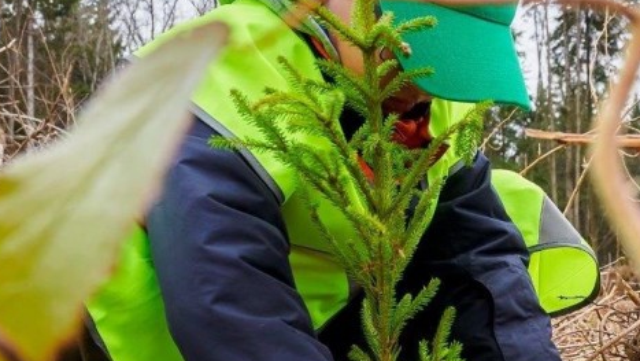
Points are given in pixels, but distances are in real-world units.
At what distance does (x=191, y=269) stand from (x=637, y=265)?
128cm

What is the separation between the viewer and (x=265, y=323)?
4.73 ft

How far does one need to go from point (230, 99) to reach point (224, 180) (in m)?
0.16

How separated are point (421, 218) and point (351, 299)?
59 cm

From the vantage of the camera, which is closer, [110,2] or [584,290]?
[584,290]

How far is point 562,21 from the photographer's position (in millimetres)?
17743

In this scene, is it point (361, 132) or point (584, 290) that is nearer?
point (361, 132)

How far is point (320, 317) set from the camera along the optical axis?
2.01 m

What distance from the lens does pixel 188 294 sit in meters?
1.46

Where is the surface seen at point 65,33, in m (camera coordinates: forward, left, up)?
(16.05, 4.66, 2.69)

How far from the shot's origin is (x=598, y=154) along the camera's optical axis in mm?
245

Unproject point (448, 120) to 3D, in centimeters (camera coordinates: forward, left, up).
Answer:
(224, -35, 16)

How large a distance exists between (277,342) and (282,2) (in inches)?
24.7

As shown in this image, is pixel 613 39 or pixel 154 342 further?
pixel 613 39

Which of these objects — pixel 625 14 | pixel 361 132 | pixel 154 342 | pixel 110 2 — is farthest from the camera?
pixel 110 2

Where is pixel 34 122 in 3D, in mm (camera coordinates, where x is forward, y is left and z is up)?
(4940, 1609, 322)

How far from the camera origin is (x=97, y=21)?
15597 millimetres

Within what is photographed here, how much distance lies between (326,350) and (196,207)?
352mm

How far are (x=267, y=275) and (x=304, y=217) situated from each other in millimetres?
421

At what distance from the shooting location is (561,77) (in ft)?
66.2

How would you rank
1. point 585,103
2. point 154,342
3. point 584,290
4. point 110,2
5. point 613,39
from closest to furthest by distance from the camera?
point 154,342 < point 584,290 < point 613,39 < point 110,2 < point 585,103

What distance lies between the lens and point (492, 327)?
1.97 m

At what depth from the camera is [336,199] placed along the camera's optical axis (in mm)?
1491
